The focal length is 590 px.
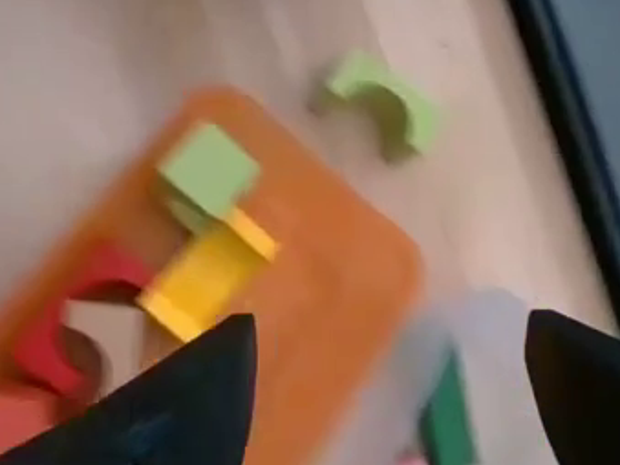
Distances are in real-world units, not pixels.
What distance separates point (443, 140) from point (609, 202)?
0.387 feet

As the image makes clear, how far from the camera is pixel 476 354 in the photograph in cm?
34.1

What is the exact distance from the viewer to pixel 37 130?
28.1 cm

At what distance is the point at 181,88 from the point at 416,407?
21.0cm

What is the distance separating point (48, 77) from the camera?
0.286 m

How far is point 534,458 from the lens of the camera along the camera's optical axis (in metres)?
0.344

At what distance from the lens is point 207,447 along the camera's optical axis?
77mm

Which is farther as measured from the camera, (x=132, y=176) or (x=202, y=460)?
(x=132, y=176)

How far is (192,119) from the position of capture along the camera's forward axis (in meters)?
0.306

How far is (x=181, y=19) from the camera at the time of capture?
12.23 inches

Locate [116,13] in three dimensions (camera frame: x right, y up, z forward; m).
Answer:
(-0.096, 0.108, 0.300)

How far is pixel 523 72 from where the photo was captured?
37.8cm

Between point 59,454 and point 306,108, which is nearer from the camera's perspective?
point 59,454

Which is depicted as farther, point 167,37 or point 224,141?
point 167,37

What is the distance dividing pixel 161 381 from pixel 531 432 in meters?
0.325

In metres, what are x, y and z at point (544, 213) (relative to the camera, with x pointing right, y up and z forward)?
(0.148, 0.012, 0.370)

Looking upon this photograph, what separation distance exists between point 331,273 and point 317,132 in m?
0.077

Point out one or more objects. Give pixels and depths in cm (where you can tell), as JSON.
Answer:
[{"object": "orange tray", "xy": [333, 268], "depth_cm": 31.9}, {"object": "clear tray", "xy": [481, 359]}]
